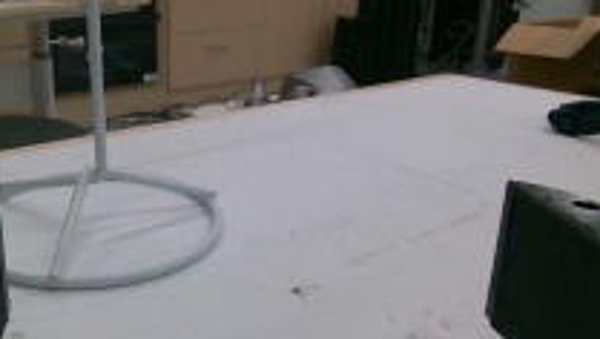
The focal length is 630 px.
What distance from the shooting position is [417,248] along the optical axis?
314mm

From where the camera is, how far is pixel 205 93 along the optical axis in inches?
125.52

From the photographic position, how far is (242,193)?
366 mm

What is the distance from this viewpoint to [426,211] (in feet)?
1.18

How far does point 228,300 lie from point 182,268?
0.107 feet

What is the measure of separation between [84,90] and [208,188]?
2559 mm

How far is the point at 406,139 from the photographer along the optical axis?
0.49m

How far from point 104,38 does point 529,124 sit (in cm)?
251.8

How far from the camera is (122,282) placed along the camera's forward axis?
25.5 cm

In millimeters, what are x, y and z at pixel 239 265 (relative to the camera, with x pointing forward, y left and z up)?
(282, 28, -44)

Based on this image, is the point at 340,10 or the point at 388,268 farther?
the point at 340,10

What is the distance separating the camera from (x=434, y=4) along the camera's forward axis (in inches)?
148.52

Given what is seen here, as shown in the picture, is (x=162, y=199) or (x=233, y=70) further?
(x=233, y=70)

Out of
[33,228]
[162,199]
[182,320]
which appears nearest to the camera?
[182,320]

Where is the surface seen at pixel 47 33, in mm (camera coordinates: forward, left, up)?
(1891, 803, 438)

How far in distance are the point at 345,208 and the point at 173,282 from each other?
0.12 metres

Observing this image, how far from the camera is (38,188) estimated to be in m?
0.35

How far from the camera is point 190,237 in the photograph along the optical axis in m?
0.31

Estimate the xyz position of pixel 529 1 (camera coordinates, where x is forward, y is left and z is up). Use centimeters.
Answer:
(397.6, -132.0, 98.6)

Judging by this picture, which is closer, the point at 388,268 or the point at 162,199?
the point at 388,268

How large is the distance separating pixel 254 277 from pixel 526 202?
0.19 m

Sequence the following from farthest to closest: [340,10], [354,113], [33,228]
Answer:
[340,10] → [354,113] → [33,228]

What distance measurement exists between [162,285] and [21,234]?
0.288 ft
